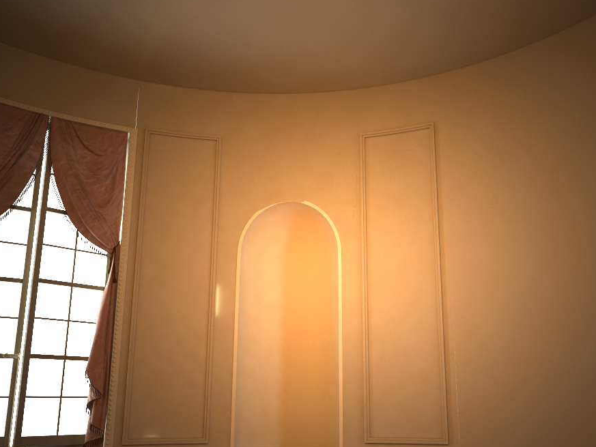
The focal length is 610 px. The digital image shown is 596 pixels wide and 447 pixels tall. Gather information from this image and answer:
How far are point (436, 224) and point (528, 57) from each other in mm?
1609

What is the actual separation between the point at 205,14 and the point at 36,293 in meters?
2.64

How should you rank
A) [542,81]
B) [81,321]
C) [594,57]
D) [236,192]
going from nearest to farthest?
[594,57] < [542,81] < [81,321] < [236,192]

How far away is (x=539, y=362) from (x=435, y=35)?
2778 mm

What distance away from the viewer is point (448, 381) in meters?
4.84

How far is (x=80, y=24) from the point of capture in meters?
5.08

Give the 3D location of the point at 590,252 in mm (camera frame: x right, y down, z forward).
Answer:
(2172, 210, 4364)

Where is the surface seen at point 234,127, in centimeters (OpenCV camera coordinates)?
(-61, -92, 595)

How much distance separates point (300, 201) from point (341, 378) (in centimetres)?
168

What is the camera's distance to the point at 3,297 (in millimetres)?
5072

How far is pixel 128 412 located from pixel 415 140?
344 centimetres

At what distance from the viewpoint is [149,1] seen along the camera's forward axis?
4.78m

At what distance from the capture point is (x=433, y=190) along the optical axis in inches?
210

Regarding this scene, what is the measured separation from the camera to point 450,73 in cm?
557

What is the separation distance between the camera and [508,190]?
4960mm

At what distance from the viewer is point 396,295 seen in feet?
17.2

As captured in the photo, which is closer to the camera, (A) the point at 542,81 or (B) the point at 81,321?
(A) the point at 542,81

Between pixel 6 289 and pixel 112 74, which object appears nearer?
pixel 6 289

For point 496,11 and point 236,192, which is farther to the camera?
point 236,192

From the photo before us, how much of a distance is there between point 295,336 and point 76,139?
267cm

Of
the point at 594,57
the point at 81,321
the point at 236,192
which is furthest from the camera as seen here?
the point at 236,192

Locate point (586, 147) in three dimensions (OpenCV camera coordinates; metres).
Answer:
(2.22, -0.58, 4.56)

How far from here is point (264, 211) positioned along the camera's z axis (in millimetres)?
5757
